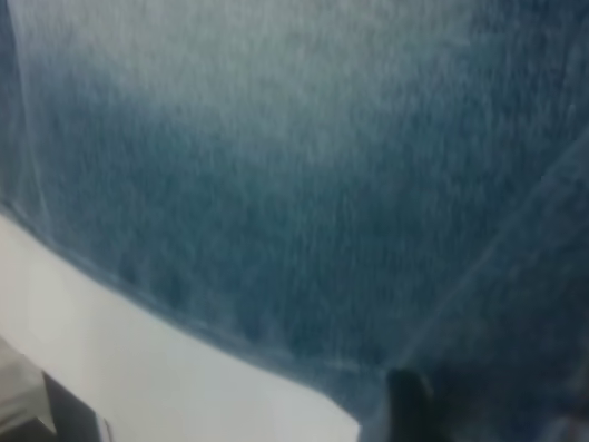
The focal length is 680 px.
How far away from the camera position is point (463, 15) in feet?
0.415

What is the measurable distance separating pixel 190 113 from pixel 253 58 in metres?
0.029

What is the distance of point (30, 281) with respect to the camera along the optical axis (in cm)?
30.1

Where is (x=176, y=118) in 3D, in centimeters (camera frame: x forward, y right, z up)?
(18.9, -3.3, 2.9)

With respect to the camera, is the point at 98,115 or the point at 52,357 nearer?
the point at 98,115

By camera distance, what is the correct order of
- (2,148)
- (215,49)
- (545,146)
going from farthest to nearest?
(2,148)
(215,49)
(545,146)

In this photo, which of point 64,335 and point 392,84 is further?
point 64,335

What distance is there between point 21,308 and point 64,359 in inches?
1.44

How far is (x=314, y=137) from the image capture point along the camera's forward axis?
15.8cm

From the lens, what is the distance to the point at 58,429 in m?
1.282

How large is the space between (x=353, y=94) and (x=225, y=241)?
0.064 m

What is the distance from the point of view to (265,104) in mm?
166

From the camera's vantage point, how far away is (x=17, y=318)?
322 mm

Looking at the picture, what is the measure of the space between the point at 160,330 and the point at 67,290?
0.063 metres

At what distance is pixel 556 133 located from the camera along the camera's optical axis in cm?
12.3

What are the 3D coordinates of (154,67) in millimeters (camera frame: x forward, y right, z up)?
(188, -39, 43)

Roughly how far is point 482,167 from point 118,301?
0.161 metres

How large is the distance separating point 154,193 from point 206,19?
0.193 feet

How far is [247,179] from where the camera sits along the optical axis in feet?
0.583

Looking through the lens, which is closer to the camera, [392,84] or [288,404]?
[392,84]

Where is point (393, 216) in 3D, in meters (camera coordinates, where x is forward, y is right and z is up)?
(0.150, 0.022, 0.001)

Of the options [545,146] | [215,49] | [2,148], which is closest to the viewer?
[545,146]

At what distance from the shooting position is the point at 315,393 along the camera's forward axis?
188 mm
